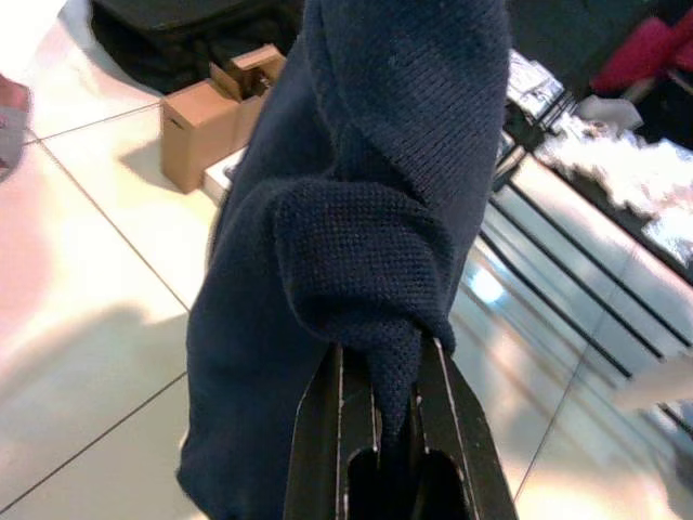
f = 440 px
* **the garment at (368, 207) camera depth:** 7.7cm
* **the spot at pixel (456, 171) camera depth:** 8.8cm
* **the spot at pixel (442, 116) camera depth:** 8.5cm
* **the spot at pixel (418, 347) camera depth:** 7.6cm
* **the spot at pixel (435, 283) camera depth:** 8.0cm
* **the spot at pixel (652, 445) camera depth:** 101.2cm
